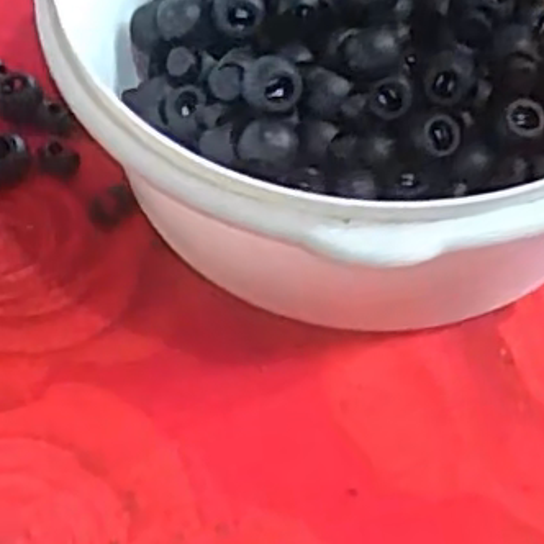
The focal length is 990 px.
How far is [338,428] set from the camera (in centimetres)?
25.5

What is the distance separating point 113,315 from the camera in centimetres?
27.4

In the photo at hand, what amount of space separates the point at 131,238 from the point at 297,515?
9.1 cm

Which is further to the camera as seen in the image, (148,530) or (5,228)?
(5,228)

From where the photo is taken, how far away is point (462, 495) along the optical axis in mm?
246

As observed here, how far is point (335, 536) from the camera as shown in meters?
0.24

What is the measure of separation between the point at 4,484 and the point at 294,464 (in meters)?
0.07

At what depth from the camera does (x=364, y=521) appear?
244mm

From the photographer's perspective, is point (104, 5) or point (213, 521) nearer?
point (213, 521)

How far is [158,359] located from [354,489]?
61mm

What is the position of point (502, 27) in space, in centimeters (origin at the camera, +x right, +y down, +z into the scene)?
(6.3, -6.7, 26.9)

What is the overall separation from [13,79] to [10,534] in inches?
5.43

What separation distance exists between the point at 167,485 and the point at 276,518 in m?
0.03

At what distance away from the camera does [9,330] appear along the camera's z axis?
272 millimetres

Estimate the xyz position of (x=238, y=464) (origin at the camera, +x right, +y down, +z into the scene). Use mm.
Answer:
(-9, 48, 251)

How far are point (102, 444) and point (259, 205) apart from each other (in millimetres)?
89

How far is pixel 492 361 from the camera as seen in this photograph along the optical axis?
0.26m

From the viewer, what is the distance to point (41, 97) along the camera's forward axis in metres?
0.30

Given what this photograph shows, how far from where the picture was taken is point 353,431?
0.25 metres

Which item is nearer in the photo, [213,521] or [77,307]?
[213,521]

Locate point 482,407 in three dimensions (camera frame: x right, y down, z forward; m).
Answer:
(0.053, 0.034, 0.255)
